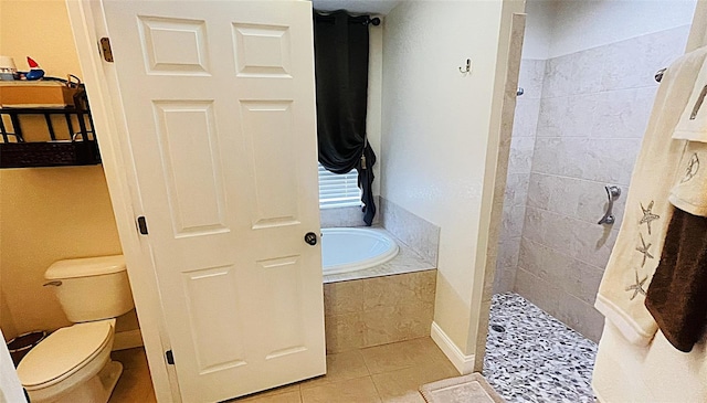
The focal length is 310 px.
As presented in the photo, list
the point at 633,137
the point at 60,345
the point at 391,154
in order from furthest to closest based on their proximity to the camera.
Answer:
the point at 391,154, the point at 633,137, the point at 60,345

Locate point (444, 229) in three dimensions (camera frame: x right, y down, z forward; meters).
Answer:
(0.59, 0.18, 2.01)

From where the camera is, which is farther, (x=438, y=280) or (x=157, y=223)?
(x=438, y=280)

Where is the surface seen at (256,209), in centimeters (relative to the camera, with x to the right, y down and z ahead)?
(-46, 4, 150)

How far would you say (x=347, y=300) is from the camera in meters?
2.03

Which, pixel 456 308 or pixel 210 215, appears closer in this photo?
pixel 210 215

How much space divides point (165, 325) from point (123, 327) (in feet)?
2.96

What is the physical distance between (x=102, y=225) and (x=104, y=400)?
952mm

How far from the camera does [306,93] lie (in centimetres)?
145

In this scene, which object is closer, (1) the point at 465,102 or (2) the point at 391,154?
(1) the point at 465,102

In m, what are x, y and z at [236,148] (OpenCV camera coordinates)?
(-0.52, -0.24, 1.41)

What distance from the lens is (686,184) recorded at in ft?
1.98

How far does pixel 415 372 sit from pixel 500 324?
2.99ft

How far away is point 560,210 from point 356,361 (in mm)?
1833

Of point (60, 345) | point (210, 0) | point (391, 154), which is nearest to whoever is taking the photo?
point (210, 0)

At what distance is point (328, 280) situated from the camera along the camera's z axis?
78.5 inches

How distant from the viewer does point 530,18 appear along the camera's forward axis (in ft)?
7.45

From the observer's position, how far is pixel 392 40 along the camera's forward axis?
262 cm

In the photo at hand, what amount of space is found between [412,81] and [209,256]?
1798mm

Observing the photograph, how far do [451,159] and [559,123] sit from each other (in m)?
1.06

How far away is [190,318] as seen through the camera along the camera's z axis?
1.53 m

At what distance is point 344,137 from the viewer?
284cm

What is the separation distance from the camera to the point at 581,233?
220cm
